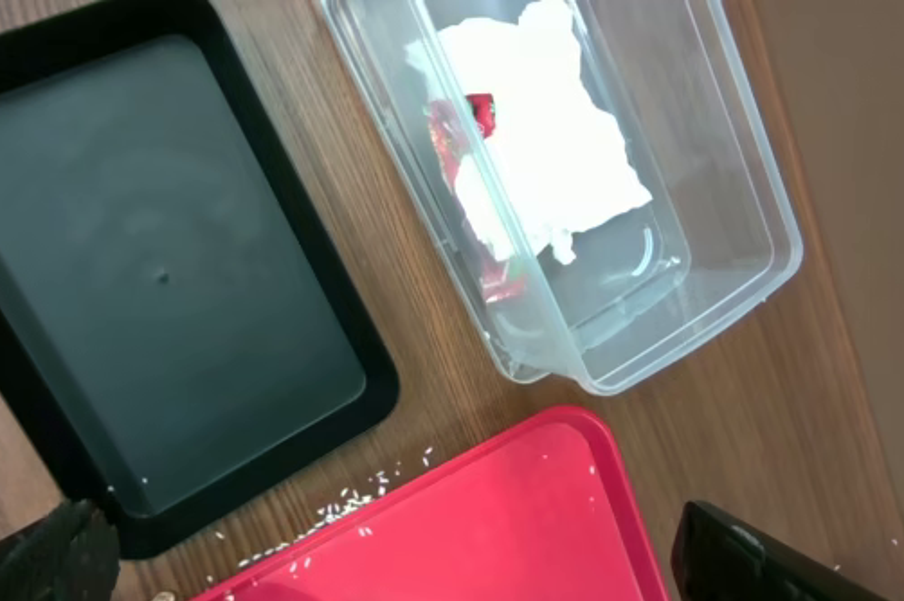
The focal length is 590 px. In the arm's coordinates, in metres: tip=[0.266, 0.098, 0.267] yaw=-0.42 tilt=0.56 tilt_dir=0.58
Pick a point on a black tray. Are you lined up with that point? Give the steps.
Black tray: at (67, 153)
Where the gripper would land: (246, 380)
Error right in the image ≈ -0.101 m
Error up in the image ≈ 0.130 m
Image right, in the arm's axes = (cos(yaw), sin(yaw)) = (cos(-0.42), sin(-0.42)) = (0.913, -0.408)
Image up, in the arm's axes = (-sin(yaw), cos(yaw)) = (0.408, 0.913)
Move = error right × image right + error up × image up = -0.101 × (0.913, -0.408) + 0.130 × (0.408, 0.913) = (-0.039, 0.160) m
Goal = tip + move = (0.266, 0.098) + (-0.039, 0.160) = (0.227, 0.258) m
Distance to move = √((-0.039)² + 0.160²) = 0.165 m
Lined up (within 0.02 m)? 0.165 ≥ 0.02, so no
